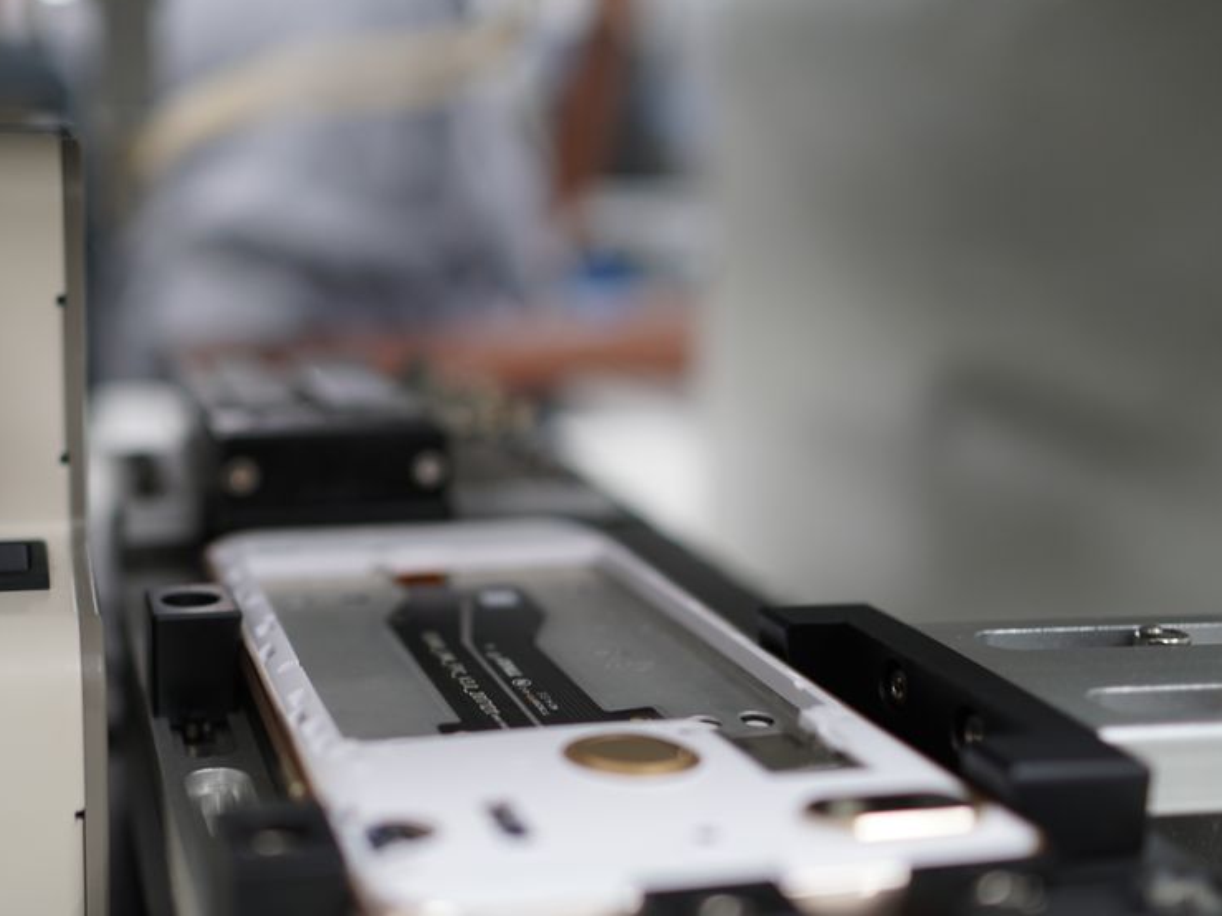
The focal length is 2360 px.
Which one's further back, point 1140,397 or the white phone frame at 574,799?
point 1140,397

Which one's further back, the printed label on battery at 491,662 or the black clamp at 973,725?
the printed label on battery

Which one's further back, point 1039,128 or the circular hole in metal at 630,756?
point 1039,128

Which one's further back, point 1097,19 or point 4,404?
point 1097,19

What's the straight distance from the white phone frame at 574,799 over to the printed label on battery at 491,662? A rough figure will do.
8 centimetres

